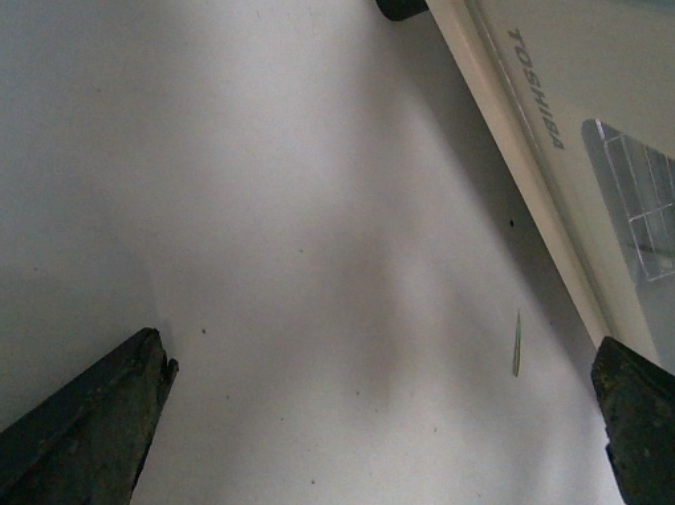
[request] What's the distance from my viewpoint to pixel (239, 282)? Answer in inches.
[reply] Approx. 4.7in
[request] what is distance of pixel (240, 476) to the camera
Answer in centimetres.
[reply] Approx. 11.7cm
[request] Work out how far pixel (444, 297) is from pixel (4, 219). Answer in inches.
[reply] Approx. 5.8in
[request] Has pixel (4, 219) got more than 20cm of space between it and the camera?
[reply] No
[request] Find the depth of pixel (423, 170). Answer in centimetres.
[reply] Approx. 18.8cm
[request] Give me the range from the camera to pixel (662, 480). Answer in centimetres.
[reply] Approx. 8.2cm
